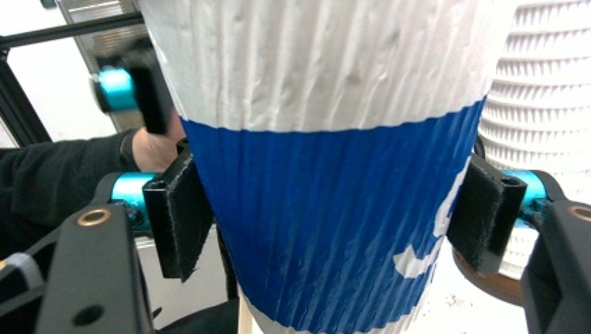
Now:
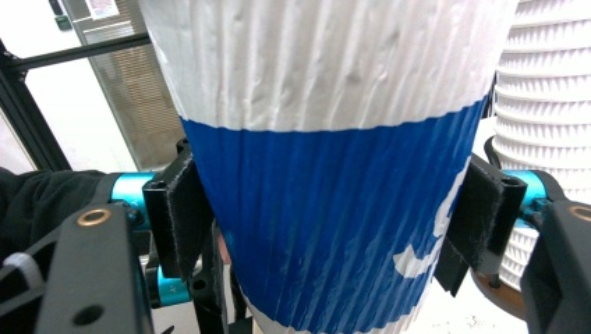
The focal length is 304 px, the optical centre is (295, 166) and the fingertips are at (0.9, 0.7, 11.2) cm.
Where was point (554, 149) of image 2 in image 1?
[539, 133]
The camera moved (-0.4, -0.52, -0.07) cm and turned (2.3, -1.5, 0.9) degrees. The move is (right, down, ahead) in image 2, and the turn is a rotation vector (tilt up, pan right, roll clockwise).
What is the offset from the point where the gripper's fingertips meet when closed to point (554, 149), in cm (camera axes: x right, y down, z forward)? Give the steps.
In image 1: (539, 133)
Lens distortion: small
Without the rotation = (539, 133) rotated by (-2.3, 1.5, -0.9) degrees = (551, 141)
Shift in y = 141 - 149 = -8 px, too small to triangulate
Depth by eye: about 19.2 cm
Right of the camera = (x - centre x) * depth / focal length = (554 - 295) * 19.2 / 304 = 16.4 cm
Down from the camera = (y - centre y) * depth / focal length = (149 - 166) * 19.2 / 304 = -1.1 cm
From the fingertips = (right, down, depth) - fingertips = (16.4, -1.1, 19.2) - (0.9, 0.7, 11.2) = (15.5, -1.8, 8.0) cm
Would the fingertips close on that exact spot? no
